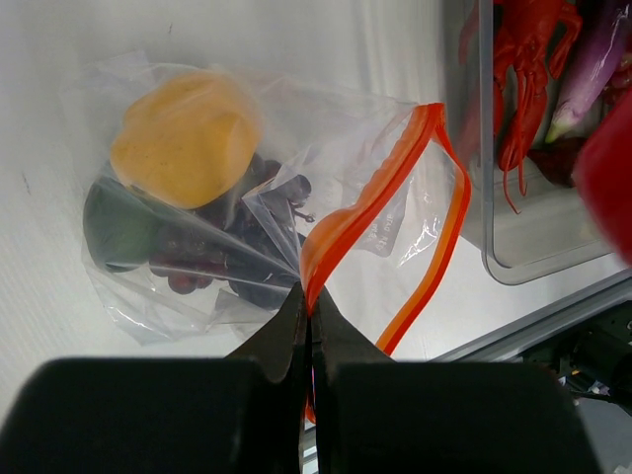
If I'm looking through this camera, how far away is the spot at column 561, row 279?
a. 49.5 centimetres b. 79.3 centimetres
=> a
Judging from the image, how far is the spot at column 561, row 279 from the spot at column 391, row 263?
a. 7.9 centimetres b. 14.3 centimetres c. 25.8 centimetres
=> c
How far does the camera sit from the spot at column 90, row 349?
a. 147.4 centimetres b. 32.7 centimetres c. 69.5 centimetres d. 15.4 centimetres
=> b
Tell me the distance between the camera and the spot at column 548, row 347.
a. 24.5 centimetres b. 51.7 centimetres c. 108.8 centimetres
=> b
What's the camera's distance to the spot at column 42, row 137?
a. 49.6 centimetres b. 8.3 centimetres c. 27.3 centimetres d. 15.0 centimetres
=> c
